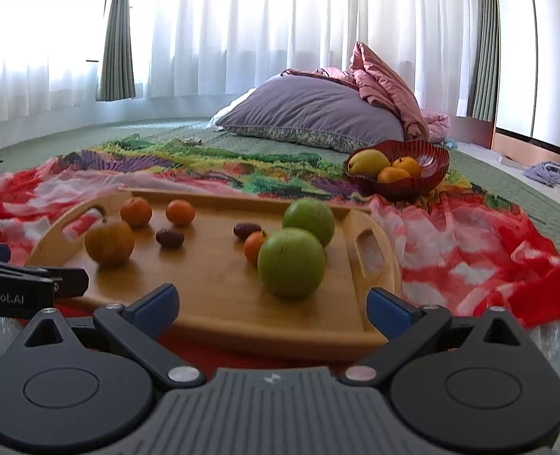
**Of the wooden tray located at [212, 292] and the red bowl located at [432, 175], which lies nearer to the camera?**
The wooden tray

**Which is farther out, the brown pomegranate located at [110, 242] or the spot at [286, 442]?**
The brown pomegranate located at [110, 242]

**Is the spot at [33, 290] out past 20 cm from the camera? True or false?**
False

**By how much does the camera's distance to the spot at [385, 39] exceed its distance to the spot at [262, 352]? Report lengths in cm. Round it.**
117 cm

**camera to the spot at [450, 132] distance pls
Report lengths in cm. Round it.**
152 cm

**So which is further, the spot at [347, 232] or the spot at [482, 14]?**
The spot at [482, 14]

